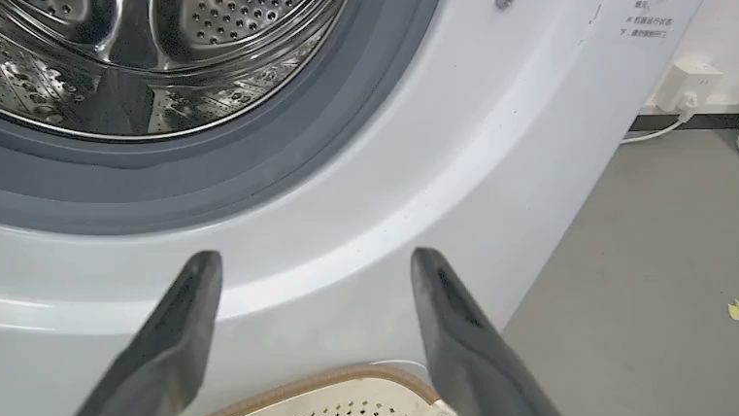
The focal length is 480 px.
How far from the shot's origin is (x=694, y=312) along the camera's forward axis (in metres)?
0.74

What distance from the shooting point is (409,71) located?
0.866 feet

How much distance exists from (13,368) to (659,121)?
120.0cm

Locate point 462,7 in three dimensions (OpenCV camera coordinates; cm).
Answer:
(4.5, -9.9, 24.5)

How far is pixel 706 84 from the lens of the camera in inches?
39.99

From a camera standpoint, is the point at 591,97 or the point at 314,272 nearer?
the point at 591,97

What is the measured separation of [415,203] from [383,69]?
0.324 feet

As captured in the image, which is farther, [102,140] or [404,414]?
[404,414]

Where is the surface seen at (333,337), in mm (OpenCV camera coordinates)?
(-32, 108, 385)

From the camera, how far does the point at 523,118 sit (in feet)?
0.92

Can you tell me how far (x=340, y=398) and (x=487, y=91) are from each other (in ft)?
0.97

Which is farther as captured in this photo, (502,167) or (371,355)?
(371,355)

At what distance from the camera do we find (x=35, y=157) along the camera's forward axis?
29.0 centimetres

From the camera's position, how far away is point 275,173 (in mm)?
282

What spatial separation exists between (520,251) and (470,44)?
166 millimetres

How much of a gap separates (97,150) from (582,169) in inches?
12.82

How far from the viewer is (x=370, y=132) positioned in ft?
0.93

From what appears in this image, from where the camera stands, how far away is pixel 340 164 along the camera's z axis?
0.959ft

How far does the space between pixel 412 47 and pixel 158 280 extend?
0.23m

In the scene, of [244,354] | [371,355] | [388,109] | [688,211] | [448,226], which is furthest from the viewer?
[688,211]

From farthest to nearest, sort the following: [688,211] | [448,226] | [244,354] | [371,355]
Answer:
1. [688,211]
2. [371,355]
3. [244,354]
4. [448,226]

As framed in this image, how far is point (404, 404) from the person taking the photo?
42.9 cm

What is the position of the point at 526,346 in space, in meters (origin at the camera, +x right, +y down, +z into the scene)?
(0.207, 0.186, 0.644)
